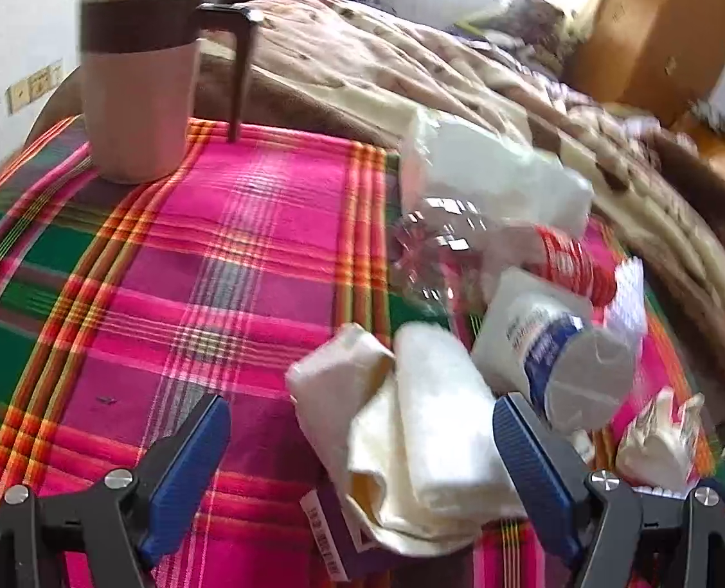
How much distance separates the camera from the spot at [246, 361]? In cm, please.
Approximately 16.7 centimeters.
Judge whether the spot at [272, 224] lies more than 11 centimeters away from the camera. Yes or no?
yes
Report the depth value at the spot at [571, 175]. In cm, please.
About 24.7 centimeters from the camera.
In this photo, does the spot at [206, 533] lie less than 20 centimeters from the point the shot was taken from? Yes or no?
yes
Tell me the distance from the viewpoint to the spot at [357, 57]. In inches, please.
26.8 inches.
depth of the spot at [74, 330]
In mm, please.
Looks like 147 millimeters.
